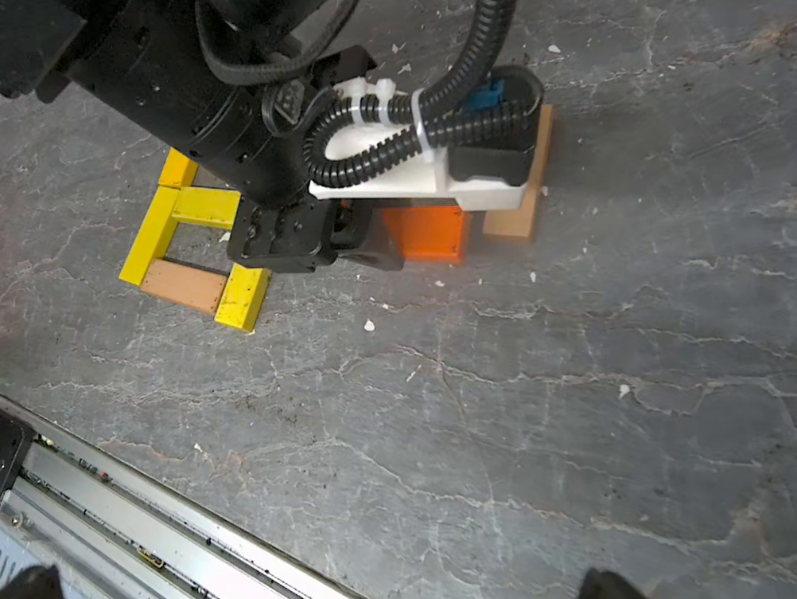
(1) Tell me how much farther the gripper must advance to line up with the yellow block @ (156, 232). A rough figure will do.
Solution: 15 in.
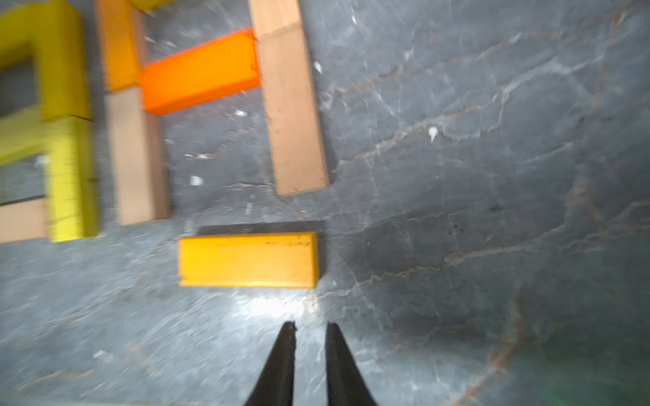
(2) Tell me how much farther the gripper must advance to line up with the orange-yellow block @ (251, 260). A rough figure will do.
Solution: 2 in.
